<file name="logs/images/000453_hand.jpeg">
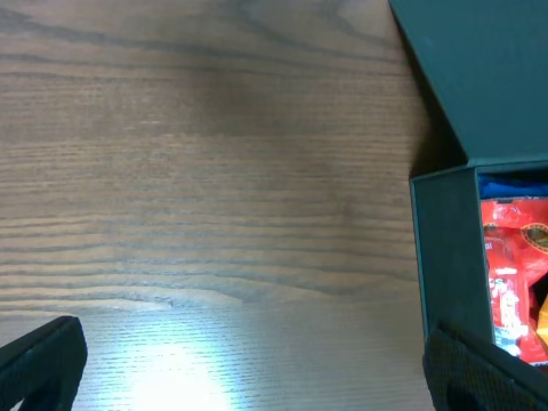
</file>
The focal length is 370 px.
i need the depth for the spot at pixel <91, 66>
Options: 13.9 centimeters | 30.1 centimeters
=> 30.1 centimeters
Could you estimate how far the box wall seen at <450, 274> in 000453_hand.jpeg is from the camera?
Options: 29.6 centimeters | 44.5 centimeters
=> 29.6 centimeters
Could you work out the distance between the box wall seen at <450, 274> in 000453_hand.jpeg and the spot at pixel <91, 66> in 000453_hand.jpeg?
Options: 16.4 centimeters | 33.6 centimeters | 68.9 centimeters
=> 33.6 centimeters
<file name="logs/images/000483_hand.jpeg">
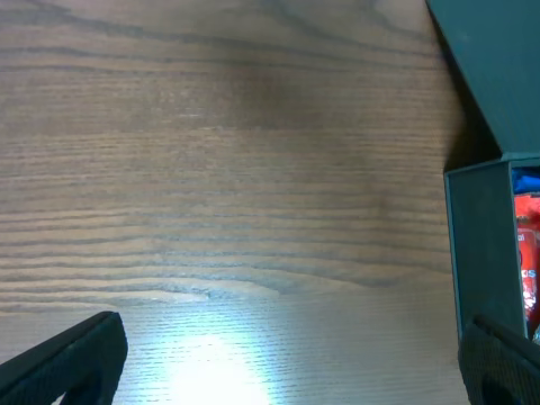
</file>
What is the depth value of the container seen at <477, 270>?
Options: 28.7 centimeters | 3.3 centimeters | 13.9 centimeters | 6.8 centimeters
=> 28.7 centimeters
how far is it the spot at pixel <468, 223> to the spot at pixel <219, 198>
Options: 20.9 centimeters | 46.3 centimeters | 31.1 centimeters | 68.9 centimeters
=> 20.9 centimeters
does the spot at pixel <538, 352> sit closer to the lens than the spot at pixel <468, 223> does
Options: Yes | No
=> Yes
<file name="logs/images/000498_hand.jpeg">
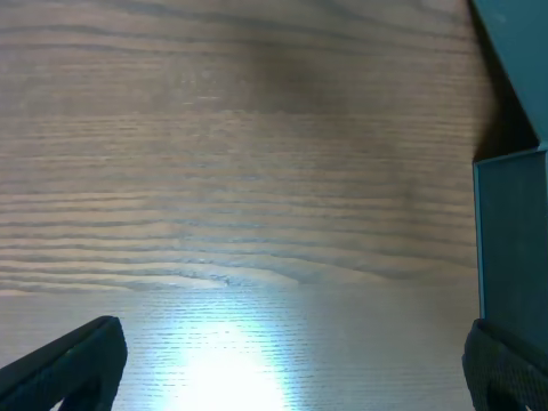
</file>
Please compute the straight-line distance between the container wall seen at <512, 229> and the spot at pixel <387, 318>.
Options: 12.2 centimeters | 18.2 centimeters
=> 12.2 centimeters
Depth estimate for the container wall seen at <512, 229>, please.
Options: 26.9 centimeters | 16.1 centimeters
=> 26.9 centimeters
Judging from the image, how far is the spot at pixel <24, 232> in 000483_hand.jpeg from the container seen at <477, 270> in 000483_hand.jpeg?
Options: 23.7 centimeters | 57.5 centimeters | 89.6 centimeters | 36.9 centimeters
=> 36.9 centimeters
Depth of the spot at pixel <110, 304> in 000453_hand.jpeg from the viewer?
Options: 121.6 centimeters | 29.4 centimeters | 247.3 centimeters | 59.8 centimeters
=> 29.4 centimeters
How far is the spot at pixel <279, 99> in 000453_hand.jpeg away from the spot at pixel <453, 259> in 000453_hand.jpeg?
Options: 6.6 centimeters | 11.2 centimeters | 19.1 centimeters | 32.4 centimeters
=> 19.1 centimeters
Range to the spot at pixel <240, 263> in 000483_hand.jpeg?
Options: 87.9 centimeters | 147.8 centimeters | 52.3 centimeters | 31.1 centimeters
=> 31.1 centimeters
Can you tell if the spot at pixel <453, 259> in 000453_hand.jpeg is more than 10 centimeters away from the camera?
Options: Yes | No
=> Yes
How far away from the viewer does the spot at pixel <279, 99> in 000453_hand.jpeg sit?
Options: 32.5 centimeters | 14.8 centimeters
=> 32.5 centimeters
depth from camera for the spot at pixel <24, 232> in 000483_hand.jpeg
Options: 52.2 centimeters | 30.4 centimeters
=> 30.4 centimeters
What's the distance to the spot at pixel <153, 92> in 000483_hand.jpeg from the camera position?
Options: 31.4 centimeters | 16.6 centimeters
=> 31.4 centimeters
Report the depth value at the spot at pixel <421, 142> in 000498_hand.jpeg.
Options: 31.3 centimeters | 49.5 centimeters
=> 31.3 centimeters
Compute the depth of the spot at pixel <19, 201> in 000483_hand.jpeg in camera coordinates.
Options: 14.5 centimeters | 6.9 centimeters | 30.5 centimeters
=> 30.5 centimeters
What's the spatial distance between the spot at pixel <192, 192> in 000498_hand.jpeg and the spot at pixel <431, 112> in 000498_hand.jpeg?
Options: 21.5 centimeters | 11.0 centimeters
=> 21.5 centimeters
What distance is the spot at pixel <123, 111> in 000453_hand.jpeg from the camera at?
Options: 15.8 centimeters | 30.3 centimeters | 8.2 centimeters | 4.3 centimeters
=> 30.3 centimeters
